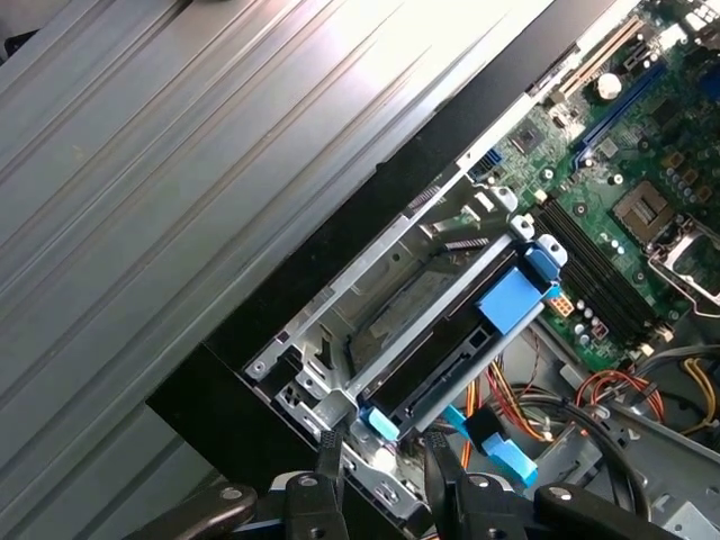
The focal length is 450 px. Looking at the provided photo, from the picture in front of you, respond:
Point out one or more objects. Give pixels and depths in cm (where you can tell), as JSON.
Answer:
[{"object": "disk", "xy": [433, 339], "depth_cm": 21.0}, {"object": "metal drive cage", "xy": [327, 326]}]

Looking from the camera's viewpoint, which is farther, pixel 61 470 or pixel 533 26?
pixel 61 470

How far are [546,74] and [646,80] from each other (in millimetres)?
232

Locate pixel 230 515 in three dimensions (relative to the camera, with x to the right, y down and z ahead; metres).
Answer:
(-0.028, 0.051, 0.094)

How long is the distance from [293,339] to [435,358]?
0.224 feet

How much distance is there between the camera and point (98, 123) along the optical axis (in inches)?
13.45

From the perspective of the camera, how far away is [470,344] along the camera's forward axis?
212 millimetres

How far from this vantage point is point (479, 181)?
34.5 centimetres

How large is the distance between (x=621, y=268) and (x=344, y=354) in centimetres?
23.7

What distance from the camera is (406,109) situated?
1.186 ft

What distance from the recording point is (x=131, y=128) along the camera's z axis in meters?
0.34

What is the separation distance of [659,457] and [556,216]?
17.9 centimetres

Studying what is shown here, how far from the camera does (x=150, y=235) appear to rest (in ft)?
1.15

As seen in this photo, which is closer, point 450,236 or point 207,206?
point 450,236

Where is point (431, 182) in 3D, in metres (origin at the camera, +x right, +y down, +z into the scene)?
(0.030, -0.039, 0.186)

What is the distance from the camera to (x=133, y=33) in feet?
1.12

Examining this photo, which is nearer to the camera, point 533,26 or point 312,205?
point 533,26

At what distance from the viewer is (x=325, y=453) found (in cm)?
13.2
